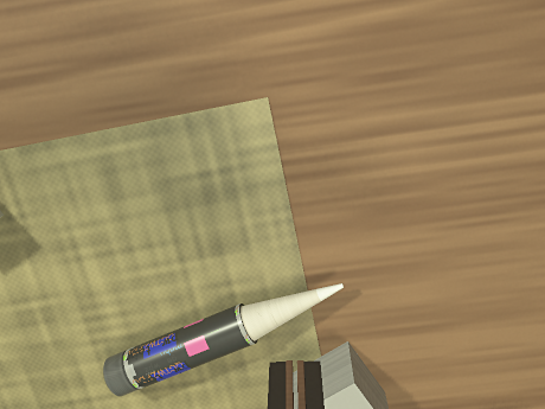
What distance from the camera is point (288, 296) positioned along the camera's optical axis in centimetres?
23.2

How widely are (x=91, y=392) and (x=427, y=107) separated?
183 millimetres

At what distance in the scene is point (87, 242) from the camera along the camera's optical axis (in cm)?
23.8

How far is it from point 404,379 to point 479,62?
132 mm

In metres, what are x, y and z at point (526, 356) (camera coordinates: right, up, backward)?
(0.106, -0.063, -0.246)

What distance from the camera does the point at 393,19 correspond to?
208 mm

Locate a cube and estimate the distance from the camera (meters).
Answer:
[351,407], 0.222 meters

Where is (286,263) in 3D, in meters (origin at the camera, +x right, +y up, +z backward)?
(0.005, -0.024, -0.237)

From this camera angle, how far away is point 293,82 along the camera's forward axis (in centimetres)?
21.6

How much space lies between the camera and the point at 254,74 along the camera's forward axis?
0.22m

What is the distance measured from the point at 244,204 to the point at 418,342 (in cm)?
9.3

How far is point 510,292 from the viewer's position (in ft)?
0.78

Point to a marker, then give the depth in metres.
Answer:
[204,340], 0.231 metres

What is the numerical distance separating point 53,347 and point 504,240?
190 mm

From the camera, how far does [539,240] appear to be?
231 millimetres

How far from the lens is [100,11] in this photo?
21.2 centimetres
